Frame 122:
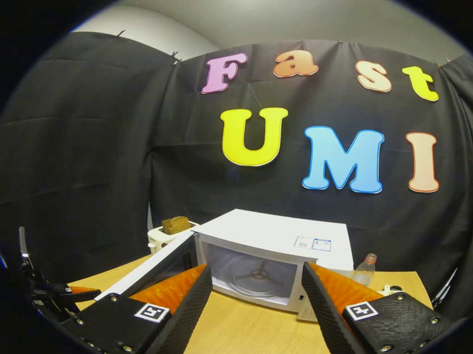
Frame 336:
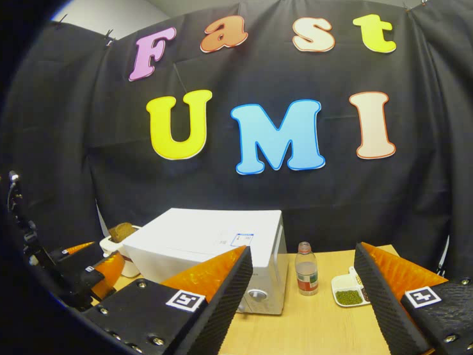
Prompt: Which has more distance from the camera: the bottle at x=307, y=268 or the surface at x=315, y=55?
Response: The surface at x=315, y=55

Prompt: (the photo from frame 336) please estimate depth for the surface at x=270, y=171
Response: 75.8 centimetres

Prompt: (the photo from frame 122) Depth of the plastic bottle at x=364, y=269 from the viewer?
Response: 32.4 centimetres

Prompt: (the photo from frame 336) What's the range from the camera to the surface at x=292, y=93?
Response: 68.1 centimetres

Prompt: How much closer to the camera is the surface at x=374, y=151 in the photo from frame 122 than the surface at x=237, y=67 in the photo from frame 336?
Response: 14.9 centimetres

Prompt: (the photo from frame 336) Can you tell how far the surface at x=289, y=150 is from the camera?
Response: 72.6 centimetres

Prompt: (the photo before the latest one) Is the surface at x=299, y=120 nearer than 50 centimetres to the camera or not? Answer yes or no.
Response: No

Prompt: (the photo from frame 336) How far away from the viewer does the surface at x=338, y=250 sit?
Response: 72.9 centimetres

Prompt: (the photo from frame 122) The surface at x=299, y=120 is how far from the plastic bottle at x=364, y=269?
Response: 68.2 centimetres

